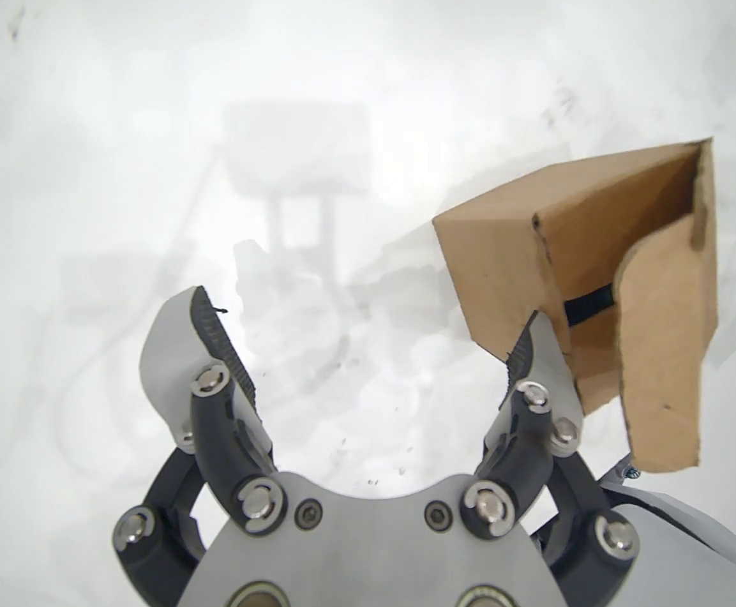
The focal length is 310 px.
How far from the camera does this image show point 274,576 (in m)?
0.051

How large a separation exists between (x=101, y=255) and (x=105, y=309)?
2.6 centimetres

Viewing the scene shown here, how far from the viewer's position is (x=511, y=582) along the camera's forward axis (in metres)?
0.050

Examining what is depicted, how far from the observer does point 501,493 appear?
0.058 meters

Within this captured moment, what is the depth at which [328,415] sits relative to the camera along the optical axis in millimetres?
184

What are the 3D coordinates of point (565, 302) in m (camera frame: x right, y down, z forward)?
(0.065, 0.000, 0.098)

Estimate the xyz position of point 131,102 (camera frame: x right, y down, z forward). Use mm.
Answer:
(-103, -87, 126)

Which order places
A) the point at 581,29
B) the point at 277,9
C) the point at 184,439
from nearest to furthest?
the point at 184,439
the point at 277,9
the point at 581,29

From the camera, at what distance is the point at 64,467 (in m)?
0.159

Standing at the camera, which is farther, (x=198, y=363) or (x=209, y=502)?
(x=209, y=502)

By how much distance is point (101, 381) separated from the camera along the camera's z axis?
0.152m

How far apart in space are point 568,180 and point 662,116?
0.147 metres

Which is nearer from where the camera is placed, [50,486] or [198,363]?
[198,363]

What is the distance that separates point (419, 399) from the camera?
194 mm

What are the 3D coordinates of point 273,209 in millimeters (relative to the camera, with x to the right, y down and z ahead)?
(-46, -46, 149)

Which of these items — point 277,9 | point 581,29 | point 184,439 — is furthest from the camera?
point 581,29

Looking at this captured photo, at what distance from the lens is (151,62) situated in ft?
0.406

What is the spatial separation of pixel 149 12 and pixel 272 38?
2.05 inches

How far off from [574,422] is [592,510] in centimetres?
2.1

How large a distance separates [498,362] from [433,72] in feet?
0.561

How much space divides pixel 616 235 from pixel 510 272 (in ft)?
0.115

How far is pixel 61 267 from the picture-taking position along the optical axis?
13.6cm

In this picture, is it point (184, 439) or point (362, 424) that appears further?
point (362, 424)
